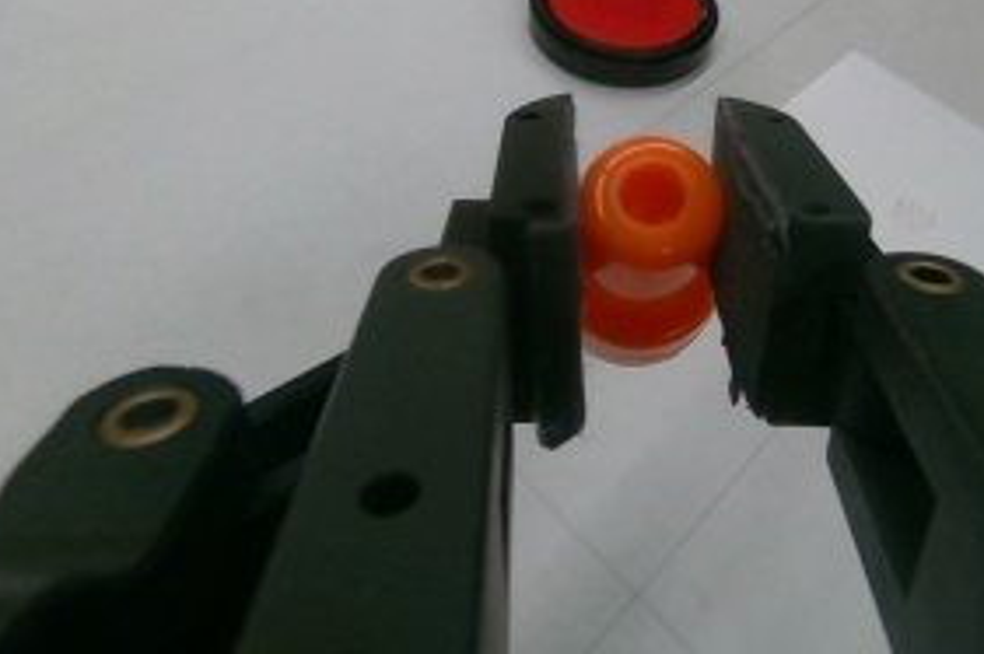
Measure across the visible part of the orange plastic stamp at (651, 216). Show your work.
True span ≈ 3.2 cm
Endpoints: (651, 138), (651, 361)
Span in pixels = 361 − 138 = 223 px
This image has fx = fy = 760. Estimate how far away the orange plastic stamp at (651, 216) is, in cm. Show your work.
Distance from the camera = focal length × true span / span in pixels = 760 × 3.2 / 223 = 10.9 cm
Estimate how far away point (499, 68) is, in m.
0.26
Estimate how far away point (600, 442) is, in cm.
18.2
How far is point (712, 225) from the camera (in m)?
0.10
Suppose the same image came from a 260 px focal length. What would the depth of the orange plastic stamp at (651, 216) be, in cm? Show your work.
Distance from the camera = focal length × true span / span in pixels = 260 × 3.2 / 223 = 3.7 cm
